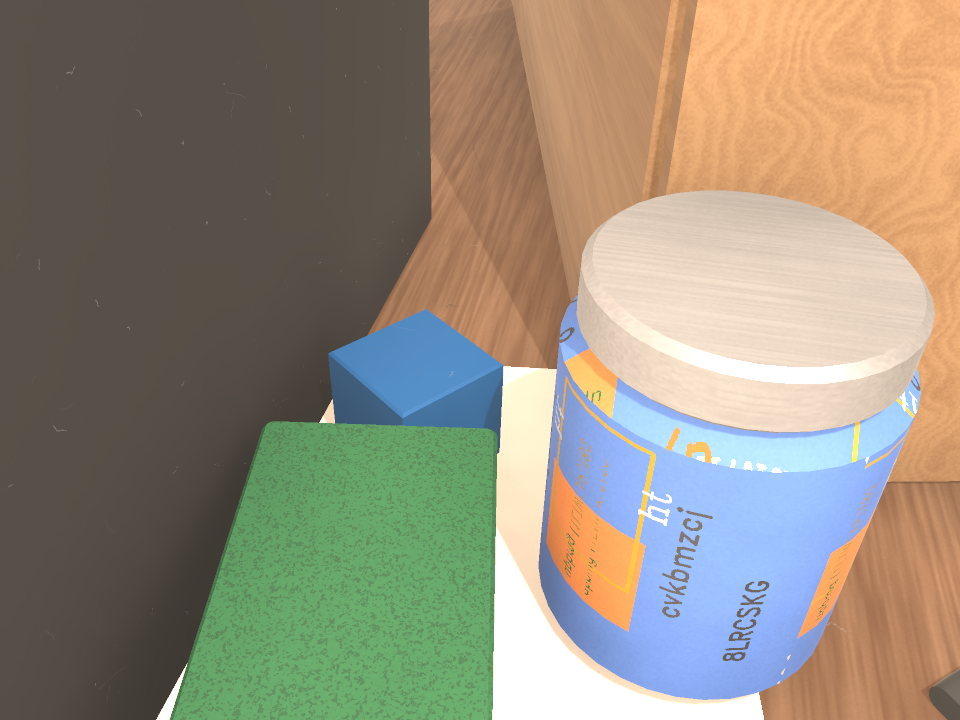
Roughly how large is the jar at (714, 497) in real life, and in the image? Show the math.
Real size ≈ 11.4 cm
Edges: (679, 696), (770, 195)
Size in pixels = √((770 - 679)² + (696 - 195)²) = 509 px
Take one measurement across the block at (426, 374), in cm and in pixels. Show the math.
Real size ≈ 5.0 cm
Edges: (328, 355), (502, 389)
Size in pixels = √((502 - 328)² + (389 - 355)²) = 177 px
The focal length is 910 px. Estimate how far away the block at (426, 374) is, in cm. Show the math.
Depth = focal length · real size / size in pixels = 910 · 5.0 / 177 = 25.7 cm
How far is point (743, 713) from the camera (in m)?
0.211
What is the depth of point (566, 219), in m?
0.353
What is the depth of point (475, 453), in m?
0.224
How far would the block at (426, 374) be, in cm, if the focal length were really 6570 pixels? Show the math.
Depth = focal length · real size / size in pixels = 6570 · 5.0 / 177 = 185.6 cm
